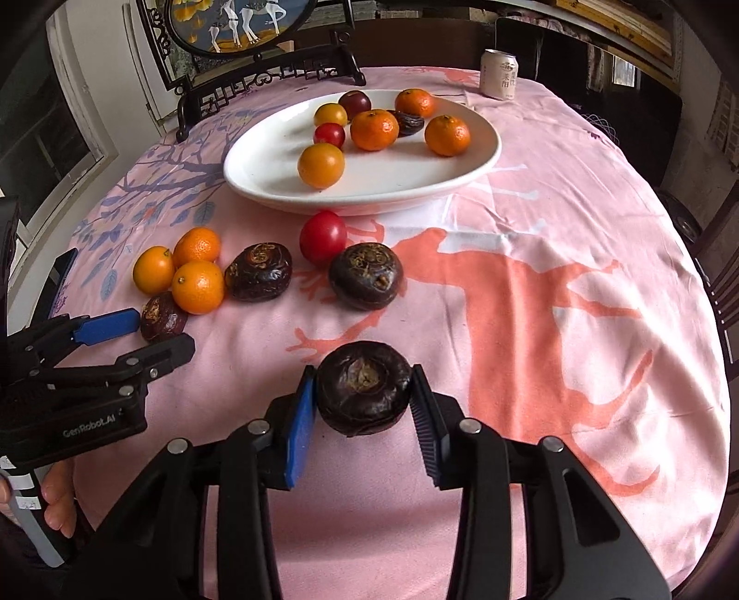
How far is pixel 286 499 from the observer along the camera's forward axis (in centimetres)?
10.5

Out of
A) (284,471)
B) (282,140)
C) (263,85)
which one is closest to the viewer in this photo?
(284,471)

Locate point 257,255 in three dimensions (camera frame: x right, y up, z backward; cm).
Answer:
(-6.7, 2.9, -16.6)

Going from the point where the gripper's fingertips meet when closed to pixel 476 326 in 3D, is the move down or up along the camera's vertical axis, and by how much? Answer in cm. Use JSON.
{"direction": "up", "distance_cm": 2.3}

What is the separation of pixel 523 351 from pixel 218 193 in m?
0.297

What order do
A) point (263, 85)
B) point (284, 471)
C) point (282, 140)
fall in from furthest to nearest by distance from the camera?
point (263, 85) → point (282, 140) → point (284, 471)

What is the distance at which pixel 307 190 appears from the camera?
21.5 cm

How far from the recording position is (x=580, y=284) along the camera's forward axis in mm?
141

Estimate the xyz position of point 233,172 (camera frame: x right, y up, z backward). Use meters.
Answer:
(-0.113, 0.112, -0.208)

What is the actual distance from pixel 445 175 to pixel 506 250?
0.286 feet

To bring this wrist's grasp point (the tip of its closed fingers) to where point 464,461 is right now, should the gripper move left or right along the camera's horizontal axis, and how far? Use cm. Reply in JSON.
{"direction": "right", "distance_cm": 2.7}

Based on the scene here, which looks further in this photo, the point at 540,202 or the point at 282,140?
the point at 282,140

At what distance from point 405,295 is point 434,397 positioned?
3.05 inches

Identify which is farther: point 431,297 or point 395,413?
point 431,297

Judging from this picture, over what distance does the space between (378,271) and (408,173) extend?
0.120 metres

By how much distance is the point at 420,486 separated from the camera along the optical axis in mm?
105

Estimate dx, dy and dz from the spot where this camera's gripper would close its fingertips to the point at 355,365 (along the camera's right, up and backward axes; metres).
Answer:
(-0.005, 0.011, 0.018)

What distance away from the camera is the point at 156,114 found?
91.4 centimetres

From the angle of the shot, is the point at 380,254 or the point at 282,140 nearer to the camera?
the point at 380,254

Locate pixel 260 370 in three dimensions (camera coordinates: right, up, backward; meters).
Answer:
(-0.057, -0.037, -0.144)

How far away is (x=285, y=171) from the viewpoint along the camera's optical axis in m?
0.241

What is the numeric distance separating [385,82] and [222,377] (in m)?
0.550

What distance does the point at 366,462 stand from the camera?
0.374 ft

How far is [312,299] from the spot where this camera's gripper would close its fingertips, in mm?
62

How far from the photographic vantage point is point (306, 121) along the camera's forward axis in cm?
29.1

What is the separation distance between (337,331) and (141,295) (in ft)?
0.592

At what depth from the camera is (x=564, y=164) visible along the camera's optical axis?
22.3 centimetres
